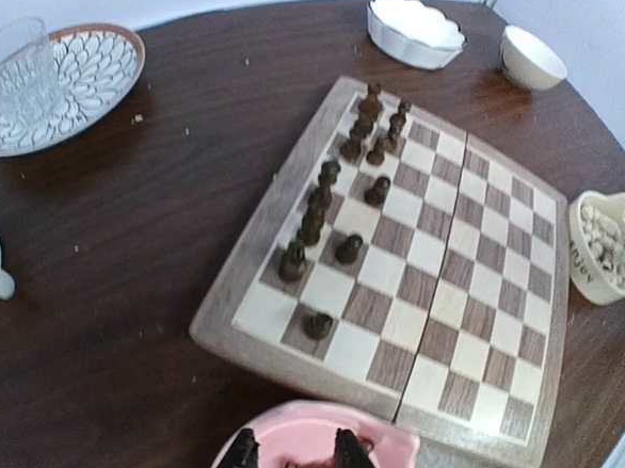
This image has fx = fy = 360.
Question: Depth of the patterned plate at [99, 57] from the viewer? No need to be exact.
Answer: 32 centimetres.

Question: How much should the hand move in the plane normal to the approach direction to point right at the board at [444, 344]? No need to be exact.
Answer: Right: 10 centimetres, down: 6 centimetres.

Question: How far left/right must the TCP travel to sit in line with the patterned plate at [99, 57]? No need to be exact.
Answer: Left: 23 centimetres.

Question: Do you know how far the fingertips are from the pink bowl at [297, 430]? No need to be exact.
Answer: 13 centimetres.

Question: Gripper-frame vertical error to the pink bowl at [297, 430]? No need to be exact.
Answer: Down: 10 centimetres.

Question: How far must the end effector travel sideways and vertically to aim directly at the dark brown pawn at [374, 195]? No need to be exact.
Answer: Right: 6 centimetres, up: 2 centimetres.

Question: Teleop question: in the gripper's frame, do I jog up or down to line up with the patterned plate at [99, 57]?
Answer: Up.

